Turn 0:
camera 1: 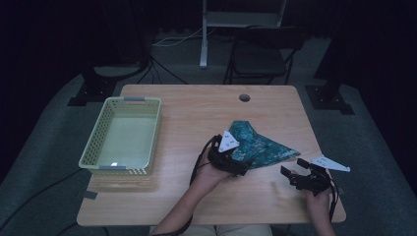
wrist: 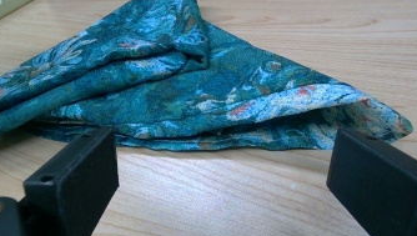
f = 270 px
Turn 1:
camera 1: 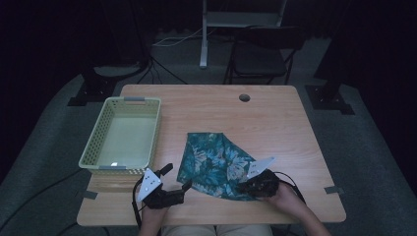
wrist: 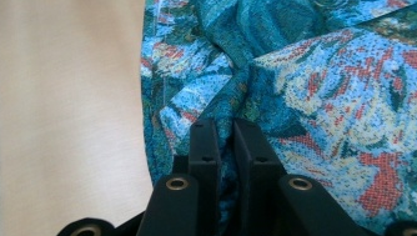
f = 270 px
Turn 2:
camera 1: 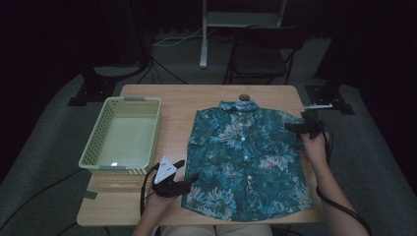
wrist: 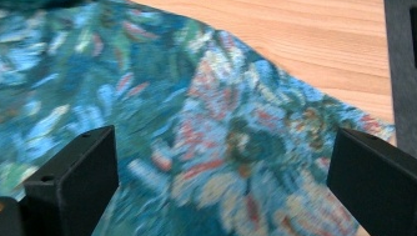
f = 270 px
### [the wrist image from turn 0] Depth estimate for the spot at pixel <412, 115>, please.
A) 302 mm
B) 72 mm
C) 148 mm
C

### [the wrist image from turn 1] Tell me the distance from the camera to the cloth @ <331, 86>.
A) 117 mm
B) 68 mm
A

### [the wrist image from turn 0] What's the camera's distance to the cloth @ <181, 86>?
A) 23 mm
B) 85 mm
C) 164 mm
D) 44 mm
C

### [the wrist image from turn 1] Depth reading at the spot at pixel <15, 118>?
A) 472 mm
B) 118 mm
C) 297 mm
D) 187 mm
D

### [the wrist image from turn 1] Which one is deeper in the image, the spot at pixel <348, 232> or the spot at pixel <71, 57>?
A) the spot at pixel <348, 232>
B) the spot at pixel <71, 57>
B

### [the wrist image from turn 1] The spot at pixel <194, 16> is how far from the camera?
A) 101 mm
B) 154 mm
B

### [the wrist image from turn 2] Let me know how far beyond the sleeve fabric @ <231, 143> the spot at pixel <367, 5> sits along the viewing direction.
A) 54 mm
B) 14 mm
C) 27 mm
A

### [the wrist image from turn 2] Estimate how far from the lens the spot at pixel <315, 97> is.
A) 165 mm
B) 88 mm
A

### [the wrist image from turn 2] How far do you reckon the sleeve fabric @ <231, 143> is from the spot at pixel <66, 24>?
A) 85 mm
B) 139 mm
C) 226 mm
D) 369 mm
B

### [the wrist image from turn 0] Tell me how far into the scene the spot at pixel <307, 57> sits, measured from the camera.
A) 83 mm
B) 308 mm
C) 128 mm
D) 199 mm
D

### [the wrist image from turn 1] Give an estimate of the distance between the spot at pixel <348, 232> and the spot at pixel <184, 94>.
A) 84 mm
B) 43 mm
A

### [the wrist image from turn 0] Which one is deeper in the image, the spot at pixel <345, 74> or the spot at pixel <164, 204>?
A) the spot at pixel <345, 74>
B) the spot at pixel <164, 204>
A

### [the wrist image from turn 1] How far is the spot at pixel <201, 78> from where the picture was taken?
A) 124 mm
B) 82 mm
A

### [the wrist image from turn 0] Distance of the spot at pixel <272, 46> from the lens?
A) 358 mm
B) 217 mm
B

